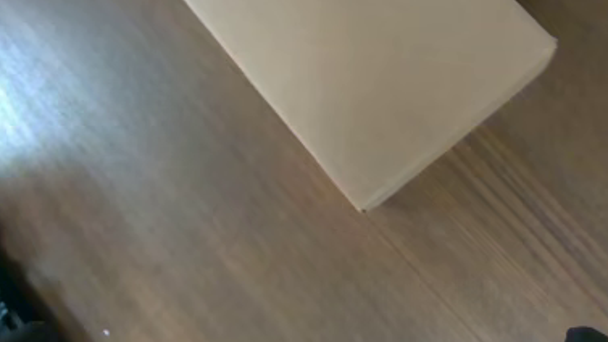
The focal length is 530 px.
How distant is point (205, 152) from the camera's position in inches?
16.40

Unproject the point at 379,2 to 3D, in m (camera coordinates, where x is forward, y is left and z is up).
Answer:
(0.287, -0.042, 0.094)

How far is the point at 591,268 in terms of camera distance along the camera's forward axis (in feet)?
1.144

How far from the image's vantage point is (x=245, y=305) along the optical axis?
1.316 feet

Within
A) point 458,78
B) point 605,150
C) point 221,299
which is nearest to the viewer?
point 458,78

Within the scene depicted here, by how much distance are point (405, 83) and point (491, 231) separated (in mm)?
144

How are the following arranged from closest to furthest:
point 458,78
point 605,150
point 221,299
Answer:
point 458,78 → point 605,150 → point 221,299

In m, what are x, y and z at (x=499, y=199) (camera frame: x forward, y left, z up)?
(0.365, -0.137, -0.020)

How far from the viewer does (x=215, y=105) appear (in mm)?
417

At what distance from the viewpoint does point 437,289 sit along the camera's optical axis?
14.58 inches

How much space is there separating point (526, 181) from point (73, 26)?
1.276 feet

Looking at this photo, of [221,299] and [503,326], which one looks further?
[221,299]

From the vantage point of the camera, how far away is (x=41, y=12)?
1.509 ft

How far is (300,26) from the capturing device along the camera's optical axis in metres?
0.297

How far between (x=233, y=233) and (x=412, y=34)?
0.208 m

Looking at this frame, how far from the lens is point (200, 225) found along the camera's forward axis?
414 millimetres

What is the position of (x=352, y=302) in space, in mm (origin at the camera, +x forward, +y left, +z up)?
(384, -35, -96)

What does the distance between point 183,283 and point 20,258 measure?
0.497 ft

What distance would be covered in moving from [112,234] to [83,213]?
32 mm

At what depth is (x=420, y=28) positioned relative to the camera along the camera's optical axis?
282 mm

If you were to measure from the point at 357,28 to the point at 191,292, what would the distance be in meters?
0.244

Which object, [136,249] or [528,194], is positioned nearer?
[528,194]

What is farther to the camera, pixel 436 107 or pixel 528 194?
pixel 528 194
